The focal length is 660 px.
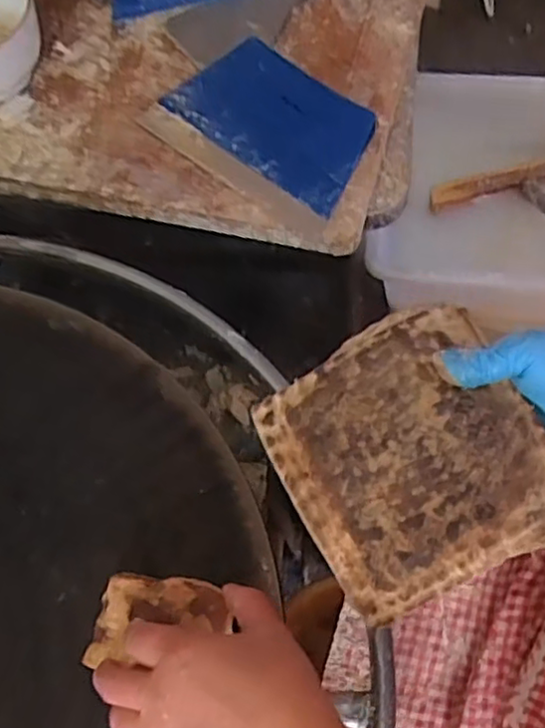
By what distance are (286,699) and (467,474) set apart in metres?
0.154

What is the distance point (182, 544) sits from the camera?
43.2cm

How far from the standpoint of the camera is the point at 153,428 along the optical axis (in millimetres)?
480

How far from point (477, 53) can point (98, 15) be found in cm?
104.5

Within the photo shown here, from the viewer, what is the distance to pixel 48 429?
0.488 m

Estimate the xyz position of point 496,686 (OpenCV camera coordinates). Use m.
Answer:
(0.153, 0.220, 0.407)

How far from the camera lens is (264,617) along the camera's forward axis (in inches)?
13.87

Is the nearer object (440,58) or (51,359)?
(51,359)

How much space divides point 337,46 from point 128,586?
0.529 meters

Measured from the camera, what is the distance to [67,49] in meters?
0.704

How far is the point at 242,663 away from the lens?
0.314 meters

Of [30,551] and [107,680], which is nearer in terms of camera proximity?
[107,680]

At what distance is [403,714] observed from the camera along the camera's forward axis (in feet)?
1.531

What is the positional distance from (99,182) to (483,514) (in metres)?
0.442

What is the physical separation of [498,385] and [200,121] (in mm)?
381

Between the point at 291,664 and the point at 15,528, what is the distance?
0.748 ft

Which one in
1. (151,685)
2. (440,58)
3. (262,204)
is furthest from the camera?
(440,58)

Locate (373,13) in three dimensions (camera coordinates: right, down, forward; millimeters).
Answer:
(101, -321, 697)

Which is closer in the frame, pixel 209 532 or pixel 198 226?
pixel 209 532

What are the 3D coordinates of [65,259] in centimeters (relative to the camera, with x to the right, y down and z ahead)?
(-16.9, -7.9, 60.8)

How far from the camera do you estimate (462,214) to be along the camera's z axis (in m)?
0.814

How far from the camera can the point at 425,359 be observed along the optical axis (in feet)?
1.287

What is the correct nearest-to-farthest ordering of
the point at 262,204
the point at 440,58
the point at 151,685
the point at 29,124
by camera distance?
the point at 151,685, the point at 262,204, the point at 29,124, the point at 440,58
